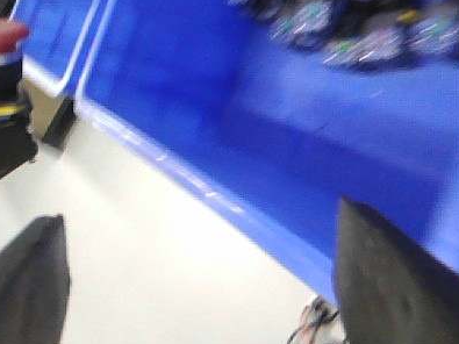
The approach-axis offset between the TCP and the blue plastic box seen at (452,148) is 9.3 inches.
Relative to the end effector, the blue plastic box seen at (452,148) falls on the right.
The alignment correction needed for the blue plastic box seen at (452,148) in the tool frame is 6.6 inches right and 3.6 inches down.
